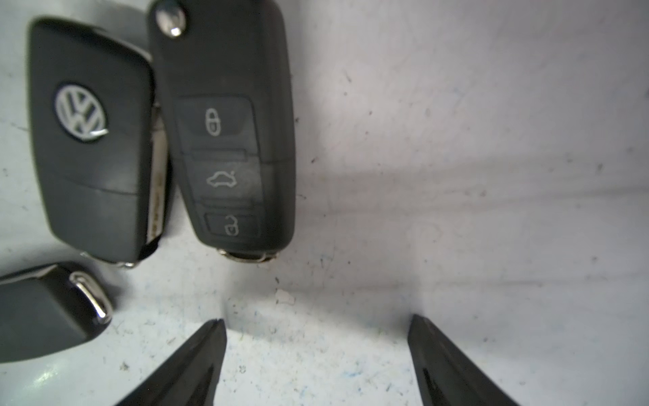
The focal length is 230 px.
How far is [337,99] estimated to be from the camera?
6.9 cm

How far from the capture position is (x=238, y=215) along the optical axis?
2.50 inches

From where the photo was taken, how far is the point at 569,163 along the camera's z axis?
71 mm

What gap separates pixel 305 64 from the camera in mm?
67

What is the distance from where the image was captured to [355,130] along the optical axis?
72 millimetres

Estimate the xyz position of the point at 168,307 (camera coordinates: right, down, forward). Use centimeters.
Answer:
(-6.4, 4.2, 9.8)

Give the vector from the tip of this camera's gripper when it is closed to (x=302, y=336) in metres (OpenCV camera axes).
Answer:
(-0.007, 0.004, 0.004)

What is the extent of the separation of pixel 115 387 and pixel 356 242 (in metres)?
0.142

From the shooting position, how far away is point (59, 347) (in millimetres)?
91

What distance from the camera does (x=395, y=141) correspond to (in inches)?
2.84

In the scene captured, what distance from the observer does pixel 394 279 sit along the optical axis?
0.289 ft

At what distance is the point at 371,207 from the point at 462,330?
65 millimetres

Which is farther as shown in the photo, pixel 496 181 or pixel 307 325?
pixel 307 325

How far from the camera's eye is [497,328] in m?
0.093

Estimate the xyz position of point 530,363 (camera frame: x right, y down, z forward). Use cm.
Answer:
(9.1, 6.4, 9.8)

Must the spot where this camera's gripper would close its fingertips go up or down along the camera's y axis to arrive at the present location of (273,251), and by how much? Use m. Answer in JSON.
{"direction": "up", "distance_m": 0.037}

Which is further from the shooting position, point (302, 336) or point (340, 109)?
point (302, 336)

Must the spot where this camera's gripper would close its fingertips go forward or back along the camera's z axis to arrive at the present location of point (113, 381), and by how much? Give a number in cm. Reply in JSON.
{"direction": "forward", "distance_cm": 1.9}

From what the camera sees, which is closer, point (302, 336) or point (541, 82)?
point (541, 82)

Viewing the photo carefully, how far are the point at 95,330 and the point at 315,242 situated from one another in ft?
0.313

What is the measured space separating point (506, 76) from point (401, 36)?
32 millimetres

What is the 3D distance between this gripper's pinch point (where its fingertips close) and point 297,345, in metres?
0.014

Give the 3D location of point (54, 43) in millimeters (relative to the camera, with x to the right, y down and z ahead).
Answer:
(-64, -36, 55)

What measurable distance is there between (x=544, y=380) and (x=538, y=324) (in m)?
0.031
